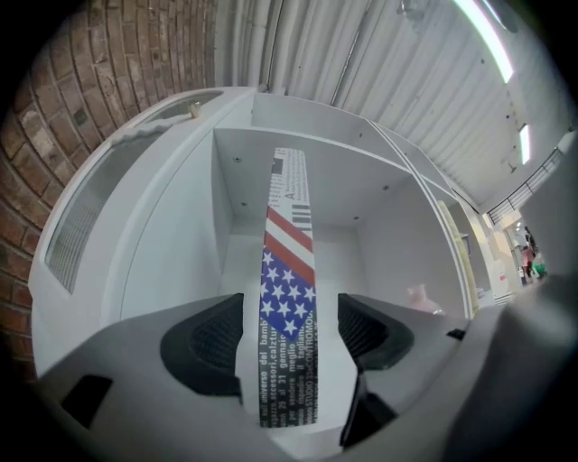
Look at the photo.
- How far from the camera would you say the spot at [352, 227] is in cm? No need to be exact.
- approximately 42 cm
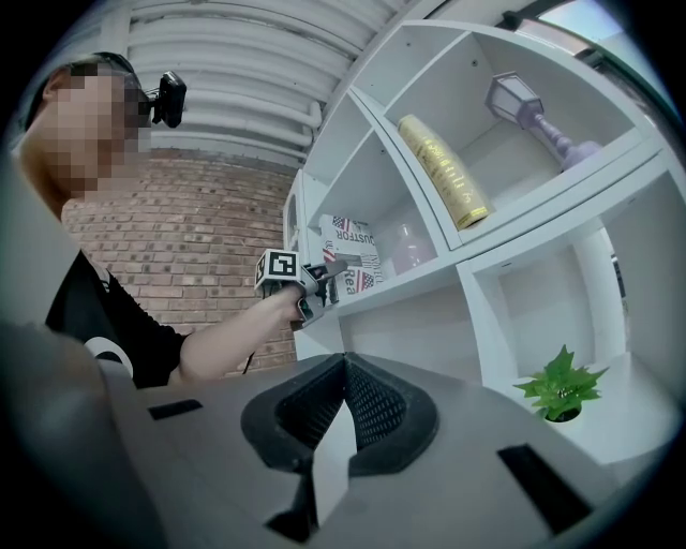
- How far from the camera would you say the spot at [259, 282] is in cm? No need to be exact.
- approximately 28 cm
